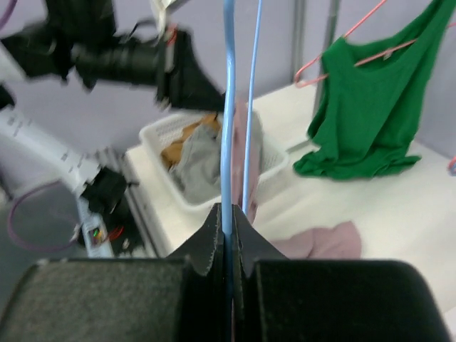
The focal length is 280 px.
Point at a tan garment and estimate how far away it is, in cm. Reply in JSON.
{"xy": [169, 154], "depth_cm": 67.2}
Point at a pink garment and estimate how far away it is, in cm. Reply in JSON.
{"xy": [339, 242], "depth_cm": 56.4}
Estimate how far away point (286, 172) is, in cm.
72.7
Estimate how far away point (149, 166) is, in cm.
80.4
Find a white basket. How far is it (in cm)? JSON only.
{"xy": [157, 135], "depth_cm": 77.6}
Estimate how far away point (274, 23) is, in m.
0.91
